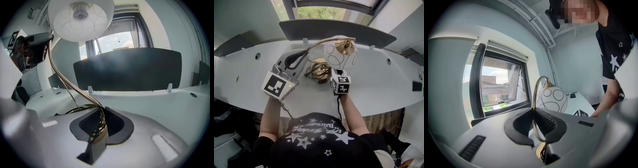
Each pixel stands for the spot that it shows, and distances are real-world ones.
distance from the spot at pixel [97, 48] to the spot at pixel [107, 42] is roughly 0.174 meters
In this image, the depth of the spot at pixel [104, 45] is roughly 0.627 meters.
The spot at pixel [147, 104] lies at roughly 0.166 meters from the camera.
